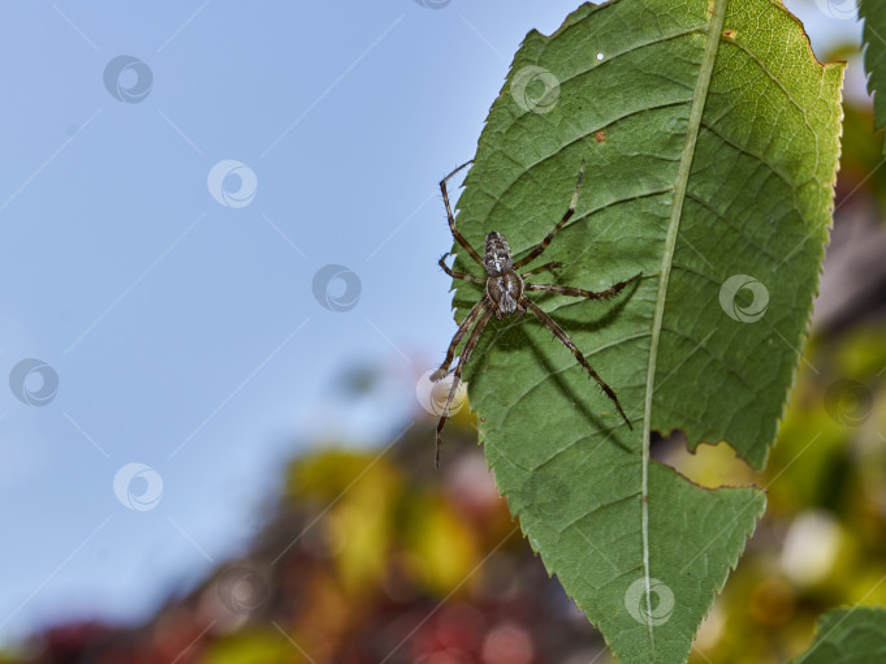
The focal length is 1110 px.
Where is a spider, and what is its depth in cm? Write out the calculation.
Pixel: (509, 298)
Opposite edges: (436, 468), (582, 160)
Size in pixels = sqrt((582 - 436)^2 + (468 - 160)^2) = 341 px
Real size: about 3.1 cm
Distance = focal length * real size / size in pixels = 1110 * 3.1 / 341 = 10.1 cm
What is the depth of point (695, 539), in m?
0.087
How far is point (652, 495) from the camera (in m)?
0.088
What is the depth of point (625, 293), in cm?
9.0
